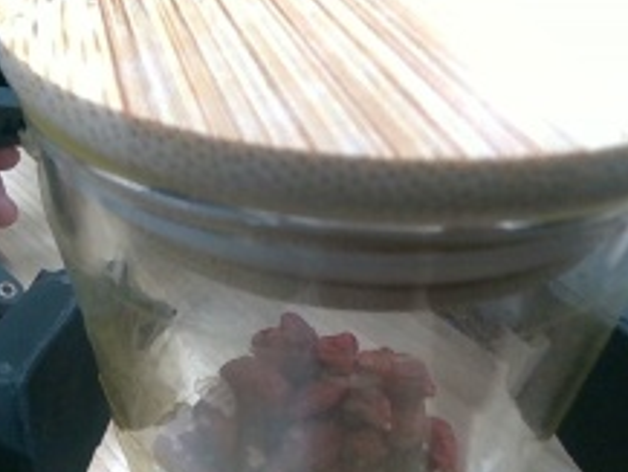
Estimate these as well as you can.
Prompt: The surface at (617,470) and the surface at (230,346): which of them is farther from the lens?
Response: The surface at (617,470)

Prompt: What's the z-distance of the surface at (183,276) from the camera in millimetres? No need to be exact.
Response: 53 mm

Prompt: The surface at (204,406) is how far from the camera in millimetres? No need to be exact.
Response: 62 mm

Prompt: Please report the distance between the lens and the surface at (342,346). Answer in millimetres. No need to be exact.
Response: 55 mm

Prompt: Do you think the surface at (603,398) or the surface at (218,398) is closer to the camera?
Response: The surface at (218,398)

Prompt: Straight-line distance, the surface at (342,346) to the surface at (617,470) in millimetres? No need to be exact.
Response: 50 mm

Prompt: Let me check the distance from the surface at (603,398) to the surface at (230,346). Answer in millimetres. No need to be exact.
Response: 54 mm

